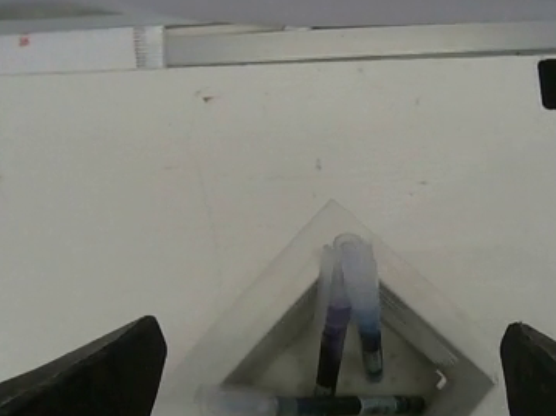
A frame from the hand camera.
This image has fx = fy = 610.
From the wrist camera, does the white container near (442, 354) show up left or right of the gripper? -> right
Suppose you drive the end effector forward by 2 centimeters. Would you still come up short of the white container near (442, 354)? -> yes
